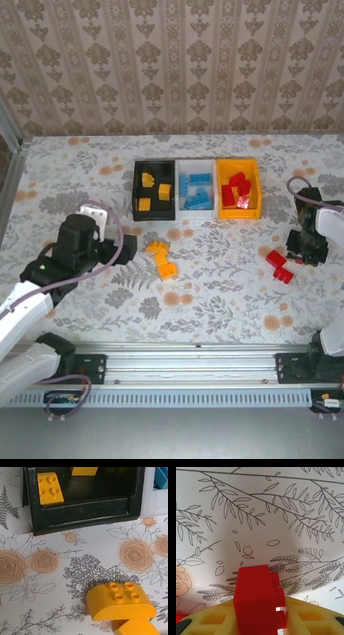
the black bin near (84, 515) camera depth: 0.27 metres
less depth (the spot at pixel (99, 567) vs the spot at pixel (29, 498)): the spot at pixel (29, 498)
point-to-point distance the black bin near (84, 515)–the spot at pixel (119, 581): 0.08 metres
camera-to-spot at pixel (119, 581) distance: 0.28 metres
